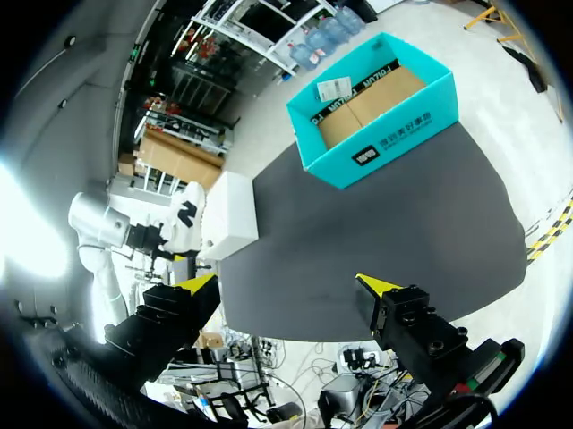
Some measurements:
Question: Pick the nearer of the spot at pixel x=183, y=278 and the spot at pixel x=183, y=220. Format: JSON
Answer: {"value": "spot at pixel x=183, y=220"}

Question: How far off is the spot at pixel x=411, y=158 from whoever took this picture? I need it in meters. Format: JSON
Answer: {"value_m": 0.38}

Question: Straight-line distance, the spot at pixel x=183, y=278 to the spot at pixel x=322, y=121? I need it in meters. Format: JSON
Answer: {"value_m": 1.85}

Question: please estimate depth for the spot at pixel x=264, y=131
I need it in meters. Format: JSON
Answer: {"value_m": 2.56}

